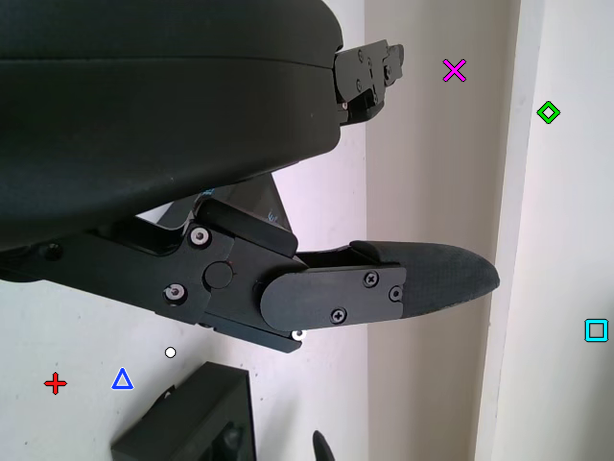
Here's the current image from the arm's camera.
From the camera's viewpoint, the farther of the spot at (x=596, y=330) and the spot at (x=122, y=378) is the spot at (x=596, y=330).
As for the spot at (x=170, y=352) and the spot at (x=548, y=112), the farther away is the spot at (x=548, y=112).
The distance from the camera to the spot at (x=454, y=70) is 48.8 cm.
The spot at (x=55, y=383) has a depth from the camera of 16.7 cm.
